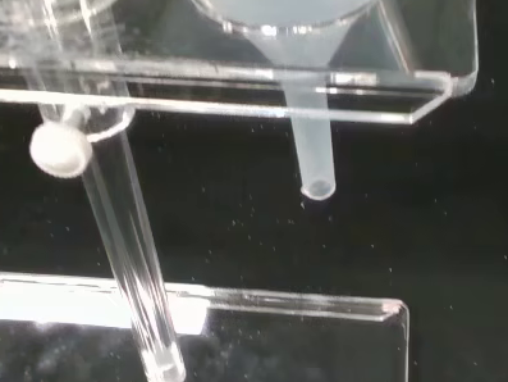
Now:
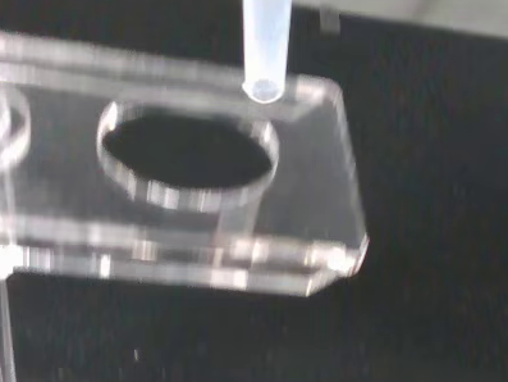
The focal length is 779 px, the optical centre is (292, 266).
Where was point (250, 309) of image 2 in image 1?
[405, 191]
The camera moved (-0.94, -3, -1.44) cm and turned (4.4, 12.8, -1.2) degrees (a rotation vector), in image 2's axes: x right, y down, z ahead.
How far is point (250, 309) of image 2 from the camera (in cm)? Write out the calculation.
Match in image 1: (405, 191)
Lens distortion: small
Without the rotation = (405, 191) rotated by (-4.4, -12.8, 1.2) degrees = (231, 252)
Parallax in y = 252 − 309 = -57 px
Pixels from centre = 252 − 266 = -14 px
Depth = (focal length × move down − pixels from centre × move ahead) / parallax = (779 × (-3) − (-14) × (-1.44)) / (-57) = (-2337 − 20.16) / (-57) = -2357.16 / (-57) = 41.4 cm
